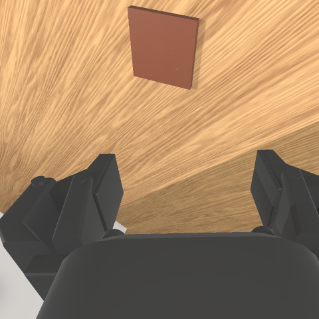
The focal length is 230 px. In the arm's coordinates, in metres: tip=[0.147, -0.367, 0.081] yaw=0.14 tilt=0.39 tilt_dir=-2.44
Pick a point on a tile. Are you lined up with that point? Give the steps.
Tile: at (162, 46)
Where the gripper would land: (241, 45)
Gap right in the image ≈ -0.076 m
Gap up in the image ≈ -0.004 m
Image right, in the arm's axes = (cos(yaw), sin(yaw)) = (cos(0.14), sin(0.14)) = (0.990, 0.140)
Image up, in the arm's axes = (-sin(yaw), cos(yaw)) = (-0.140, 0.990)
Move = gap right × image right + gap up × image up = -0.076 × (0.990, 0.140) + (-0.004) × (-0.140, 0.990) = (-0.075, -0.015) m
Target = tip + move = (0.147, -0.367) + (-0.075, -0.015) = (0.072, -0.382) m
Length of the move = √((-0.075)² + (-0.015)²) = 0.076 m
Lined up (within 0.02 m)? 0.076 ≥ 0.02, so no
